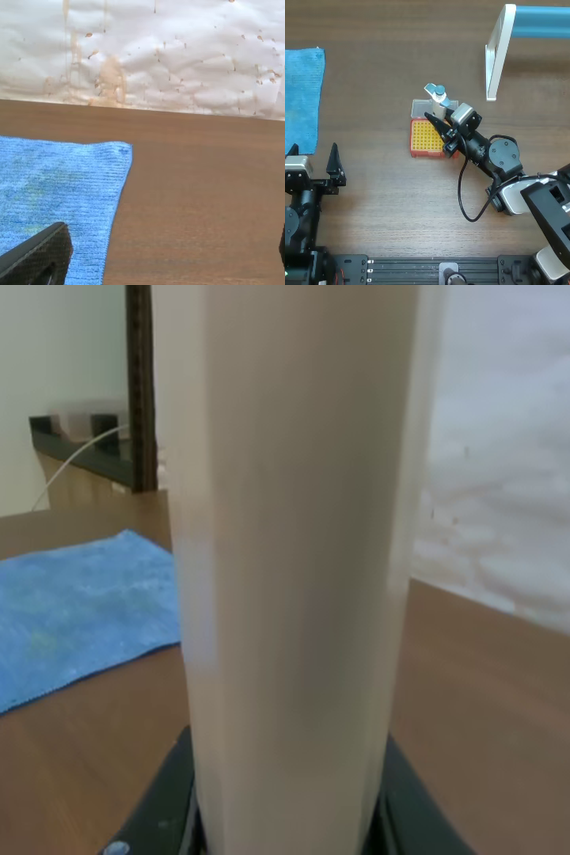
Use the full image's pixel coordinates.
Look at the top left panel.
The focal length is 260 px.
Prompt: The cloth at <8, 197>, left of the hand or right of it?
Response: Left.

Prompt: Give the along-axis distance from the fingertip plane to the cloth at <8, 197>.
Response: ~0.179m.

